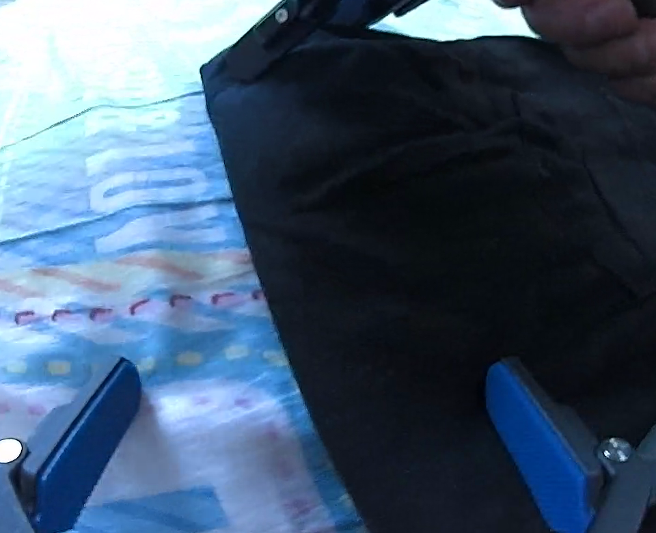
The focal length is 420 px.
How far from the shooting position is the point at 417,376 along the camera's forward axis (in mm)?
114

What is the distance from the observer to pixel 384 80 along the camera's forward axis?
15.1 cm

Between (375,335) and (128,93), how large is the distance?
17.9cm

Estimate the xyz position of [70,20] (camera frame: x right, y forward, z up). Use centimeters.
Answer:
(-23.3, 27.6, 22.1)

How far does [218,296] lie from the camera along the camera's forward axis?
5.11 inches

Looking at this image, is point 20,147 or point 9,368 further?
point 20,147

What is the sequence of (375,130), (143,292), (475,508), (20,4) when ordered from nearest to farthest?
(475,508), (143,292), (375,130), (20,4)

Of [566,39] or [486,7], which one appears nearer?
[566,39]

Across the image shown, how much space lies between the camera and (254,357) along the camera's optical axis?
0.121 metres

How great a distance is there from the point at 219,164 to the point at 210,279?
0.056 meters

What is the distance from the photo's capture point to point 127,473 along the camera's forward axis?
93 mm

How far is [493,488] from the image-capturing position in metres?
0.099

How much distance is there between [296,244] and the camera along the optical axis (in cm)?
13.4

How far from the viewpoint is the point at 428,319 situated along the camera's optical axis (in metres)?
0.123

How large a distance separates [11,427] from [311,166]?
0.130m

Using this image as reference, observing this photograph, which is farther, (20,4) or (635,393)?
(20,4)

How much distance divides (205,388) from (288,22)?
126 mm

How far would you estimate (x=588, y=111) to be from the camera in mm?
180

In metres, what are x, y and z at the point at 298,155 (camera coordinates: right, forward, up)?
(-0.010, 0.144, 0.039)

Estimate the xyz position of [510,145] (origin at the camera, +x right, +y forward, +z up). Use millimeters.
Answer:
(74, 151, 48)

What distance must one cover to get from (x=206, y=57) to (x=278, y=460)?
0.229 m

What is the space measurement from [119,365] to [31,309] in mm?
46

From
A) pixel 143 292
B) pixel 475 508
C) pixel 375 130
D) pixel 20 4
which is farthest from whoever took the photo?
pixel 20 4
